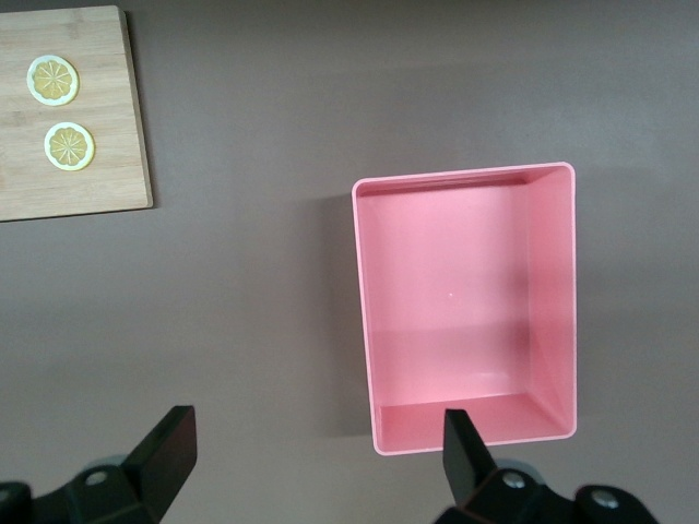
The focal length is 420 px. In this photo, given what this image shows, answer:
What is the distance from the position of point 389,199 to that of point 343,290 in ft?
0.44

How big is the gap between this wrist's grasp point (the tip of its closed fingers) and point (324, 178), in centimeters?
41.9

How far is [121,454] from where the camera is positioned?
1.958ft

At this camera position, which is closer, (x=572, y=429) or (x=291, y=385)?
(x=572, y=429)

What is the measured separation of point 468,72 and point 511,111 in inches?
2.95

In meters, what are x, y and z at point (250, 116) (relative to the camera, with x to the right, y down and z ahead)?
(-0.128, -0.187, 0.533)

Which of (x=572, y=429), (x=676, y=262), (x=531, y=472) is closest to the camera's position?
(x=572, y=429)

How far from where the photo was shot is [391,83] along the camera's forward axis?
530 millimetres

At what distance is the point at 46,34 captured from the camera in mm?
504

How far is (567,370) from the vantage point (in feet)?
1.64

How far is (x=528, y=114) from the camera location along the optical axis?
0.54 meters

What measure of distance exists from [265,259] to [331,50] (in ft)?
0.91

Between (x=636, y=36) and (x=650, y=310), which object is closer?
(x=636, y=36)

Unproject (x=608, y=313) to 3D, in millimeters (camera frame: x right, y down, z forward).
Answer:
(354, 69, 578)

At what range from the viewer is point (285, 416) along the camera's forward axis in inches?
23.34

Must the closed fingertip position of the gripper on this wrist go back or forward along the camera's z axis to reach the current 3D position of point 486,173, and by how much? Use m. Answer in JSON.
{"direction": "forward", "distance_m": 0.300}

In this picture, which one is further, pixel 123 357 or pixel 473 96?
pixel 123 357

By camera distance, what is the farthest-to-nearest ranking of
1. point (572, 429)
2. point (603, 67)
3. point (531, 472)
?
point (531, 472)
point (603, 67)
point (572, 429)

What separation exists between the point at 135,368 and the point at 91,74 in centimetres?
38.2

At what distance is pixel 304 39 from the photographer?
52.0cm

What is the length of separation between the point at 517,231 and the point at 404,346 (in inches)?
8.44

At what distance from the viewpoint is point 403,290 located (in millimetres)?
566

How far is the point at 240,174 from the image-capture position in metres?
0.54

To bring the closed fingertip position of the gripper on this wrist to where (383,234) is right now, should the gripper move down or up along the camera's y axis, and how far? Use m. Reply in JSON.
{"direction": "up", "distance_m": 0.099}

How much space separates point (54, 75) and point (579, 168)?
669 millimetres

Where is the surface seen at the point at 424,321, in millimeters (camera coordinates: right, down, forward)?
(97, 78, 572)

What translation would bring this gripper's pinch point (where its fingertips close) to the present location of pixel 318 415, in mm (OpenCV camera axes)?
(-37, 154, 430)
